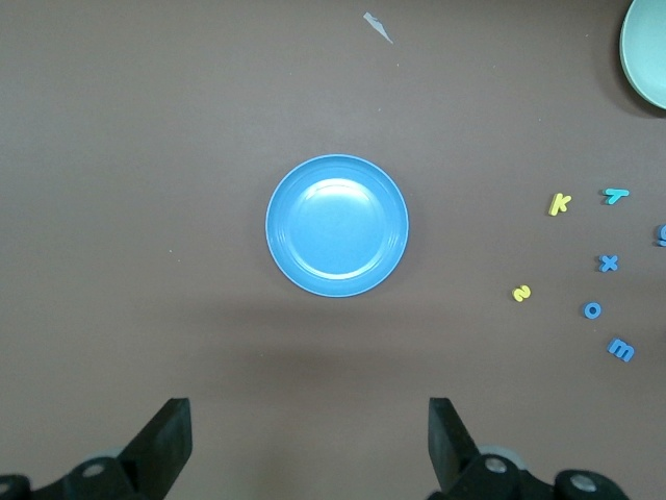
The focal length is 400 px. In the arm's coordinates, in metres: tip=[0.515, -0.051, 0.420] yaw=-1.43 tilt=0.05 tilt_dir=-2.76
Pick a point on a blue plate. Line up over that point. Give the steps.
Blue plate: pixel (336, 216)
Spot straight below the gripper: (325, 257)
Gap right in the image ~ 0.017 m
Gap up in the image ~ 0.058 m
Image right, in the arm's axes = (cos(yaw), sin(yaw)) = (cos(-1.43), sin(-1.43)) = (0.140, -0.990)
Image up, in the arm's axes = (-sin(yaw), cos(yaw)) = (0.990, 0.140)
Move = gap right * image right + gap up * image up = 0.017 * (0.140, -0.990) + 0.058 * (0.990, 0.140) = (0.060, -0.009) m
New position = tip + move = (0.515, -0.051) + (0.060, -0.009) = (0.575, -0.060) m
Length of the move = sqrt(0.060**2 + (-0.009)**2) = 0.061 m
Lined up before moving (within 0.02 m)? 0.061 >= 0.02, so no
